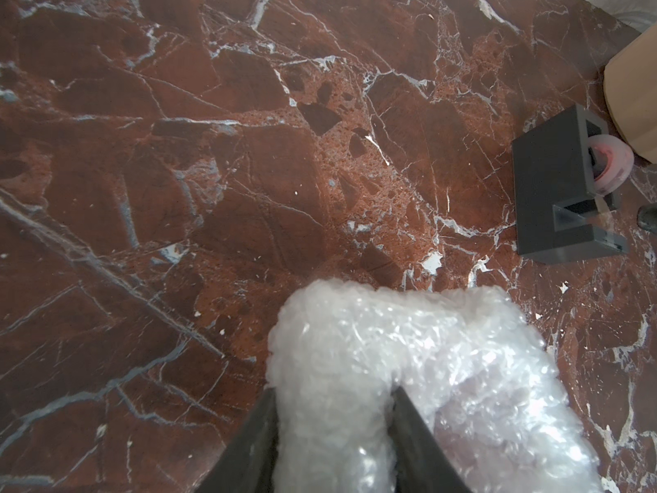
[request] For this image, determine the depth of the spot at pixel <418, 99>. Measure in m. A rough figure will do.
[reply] The spot at pixel <418, 99> sits about 0.24 metres away.
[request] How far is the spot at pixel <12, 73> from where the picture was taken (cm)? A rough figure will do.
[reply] Looks like 14 centimetres.
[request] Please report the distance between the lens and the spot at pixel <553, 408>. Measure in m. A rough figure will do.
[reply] Estimated at 0.10 metres.
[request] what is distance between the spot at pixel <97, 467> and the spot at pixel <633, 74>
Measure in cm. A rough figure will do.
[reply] They're about 61 centimetres apart.
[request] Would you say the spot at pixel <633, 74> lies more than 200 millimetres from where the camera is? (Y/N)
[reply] Y
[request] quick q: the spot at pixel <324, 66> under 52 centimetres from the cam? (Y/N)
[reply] Y
